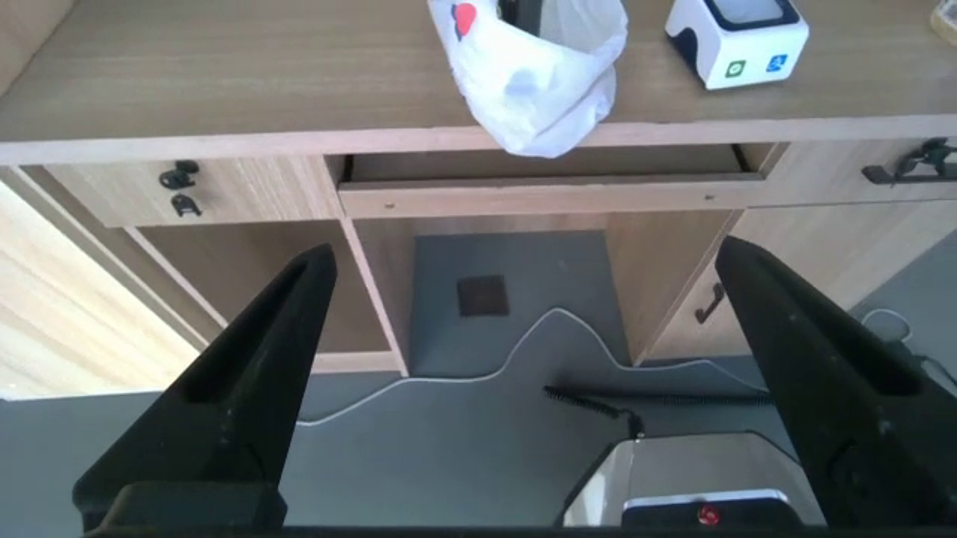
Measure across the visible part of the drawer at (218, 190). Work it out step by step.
Real span ≈ 28.7 cm
Edge pixels: (75, 196), (332, 187)
Apparent span = √((332 - 75)² + (196 - 187)²) = 257 px
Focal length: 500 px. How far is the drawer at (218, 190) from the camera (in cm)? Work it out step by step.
Depth = focal length × real span / apparent span = 500 × 28.7 / 257 = 55.8 cm
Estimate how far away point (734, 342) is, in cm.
101.7
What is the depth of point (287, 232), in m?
1.109
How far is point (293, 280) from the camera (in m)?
0.114
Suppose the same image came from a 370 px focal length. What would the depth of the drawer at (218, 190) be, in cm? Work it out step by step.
Depth = focal length × real span / apparent span = 370 × 28.7 / 257 = 41.3 cm
